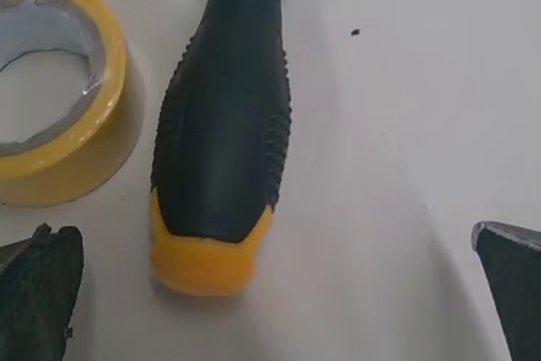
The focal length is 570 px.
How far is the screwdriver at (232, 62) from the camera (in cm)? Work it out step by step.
True span ≈ 1.9 cm
Opposite edges: (183, 55), (286, 71)
Span in pixels = √((286 − 183)² + (71 − 55)²) = 104 px
Depth = focal length × true span / span in pixels = 570 × 1.9 / 104 = 10.4 cm
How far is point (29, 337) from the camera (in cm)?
7.4
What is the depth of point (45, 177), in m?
0.102
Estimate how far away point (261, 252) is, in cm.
11.2
